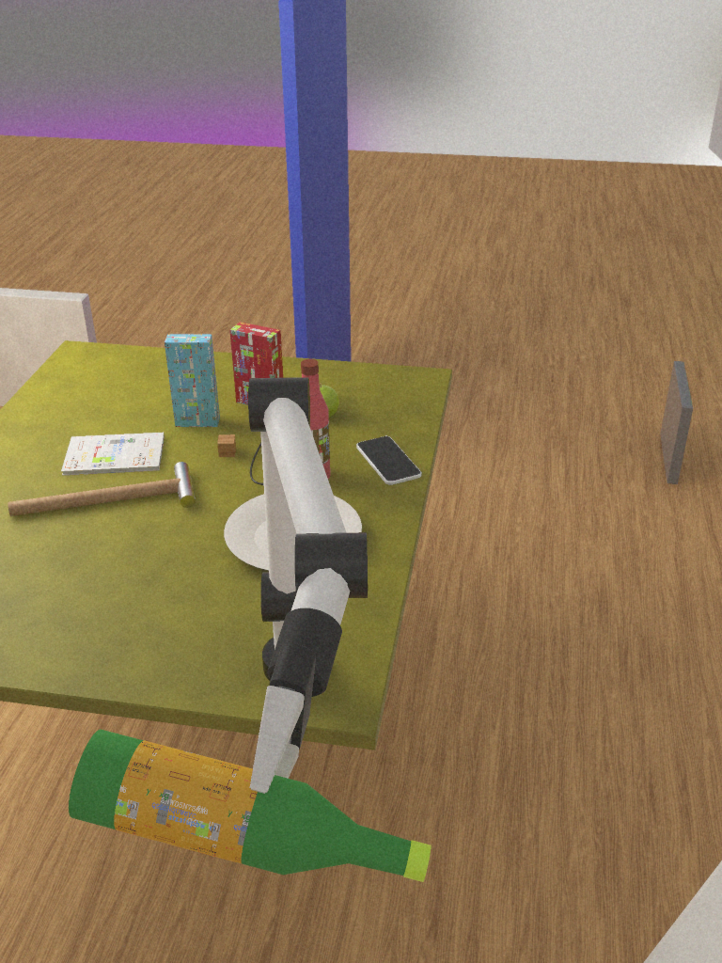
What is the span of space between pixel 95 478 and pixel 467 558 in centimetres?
122.3

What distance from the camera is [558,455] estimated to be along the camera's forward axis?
125.25 inches

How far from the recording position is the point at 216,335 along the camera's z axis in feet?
12.85

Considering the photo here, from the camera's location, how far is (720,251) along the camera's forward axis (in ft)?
15.10

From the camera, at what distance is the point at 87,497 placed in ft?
5.75

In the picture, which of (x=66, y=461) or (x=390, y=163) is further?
(x=390, y=163)

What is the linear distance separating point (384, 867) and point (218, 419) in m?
1.28

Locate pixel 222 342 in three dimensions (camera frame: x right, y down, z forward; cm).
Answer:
(-53.5, -53.5, 386.3)

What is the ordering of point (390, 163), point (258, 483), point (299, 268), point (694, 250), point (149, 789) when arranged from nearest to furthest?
point (149, 789)
point (258, 483)
point (299, 268)
point (694, 250)
point (390, 163)

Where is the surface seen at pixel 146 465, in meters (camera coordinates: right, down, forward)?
(-0.398, -0.029, 1.854)

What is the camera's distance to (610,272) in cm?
441.0

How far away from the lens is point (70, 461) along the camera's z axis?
73.57 inches

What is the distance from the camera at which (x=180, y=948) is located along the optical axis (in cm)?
182.3

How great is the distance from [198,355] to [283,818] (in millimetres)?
1220

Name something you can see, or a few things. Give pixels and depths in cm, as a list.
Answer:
- hammer [112,495]: 176.0 cm
- phone [388,460]: 186.7 cm

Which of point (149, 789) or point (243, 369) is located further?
point (243, 369)

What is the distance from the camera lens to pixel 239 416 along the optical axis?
2.02 m

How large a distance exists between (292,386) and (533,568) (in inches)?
64.69
